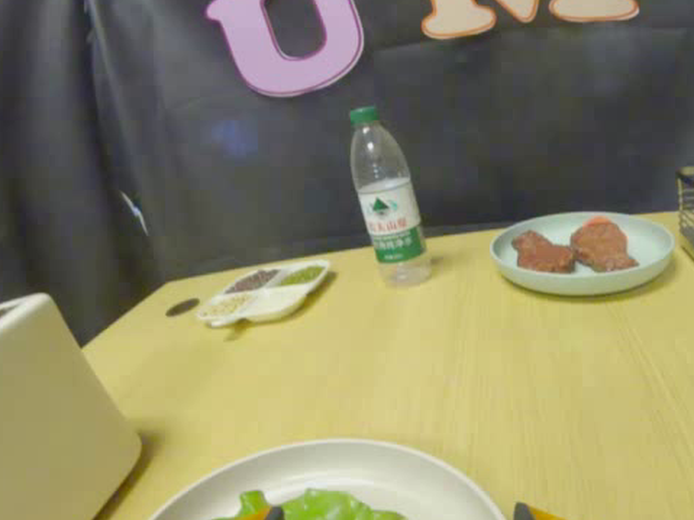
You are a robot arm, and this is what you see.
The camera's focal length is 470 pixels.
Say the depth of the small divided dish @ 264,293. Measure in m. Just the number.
0.632
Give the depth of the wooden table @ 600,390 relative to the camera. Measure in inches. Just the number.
11.0
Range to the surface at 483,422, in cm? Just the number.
28.6
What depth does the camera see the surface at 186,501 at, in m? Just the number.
0.240
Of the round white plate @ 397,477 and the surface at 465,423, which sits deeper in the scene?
surface at 465,423
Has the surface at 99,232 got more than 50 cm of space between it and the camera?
Yep
